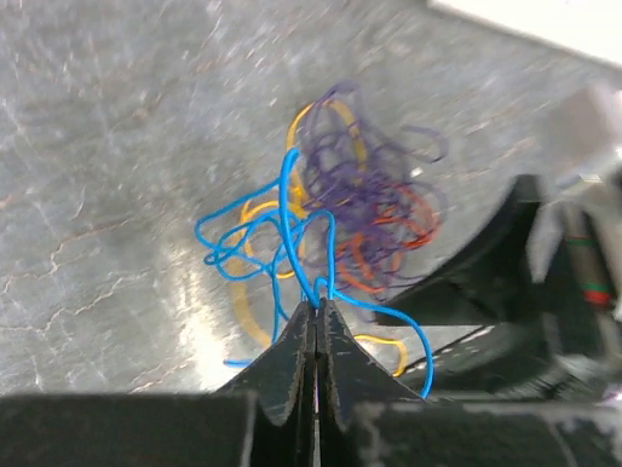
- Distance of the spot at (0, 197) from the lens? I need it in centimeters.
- The camera is 24.3 centimeters from the spot at (0, 197).
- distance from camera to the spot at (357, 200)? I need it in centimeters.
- The spot at (357, 200) sits about 35.5 centimeters away.
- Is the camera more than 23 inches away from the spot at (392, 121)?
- No.
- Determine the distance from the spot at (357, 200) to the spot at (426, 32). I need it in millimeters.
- My estimate is 168 millimeters.
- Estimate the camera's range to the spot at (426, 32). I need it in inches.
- It's 16.0 inches away.
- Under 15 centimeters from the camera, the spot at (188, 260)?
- No.
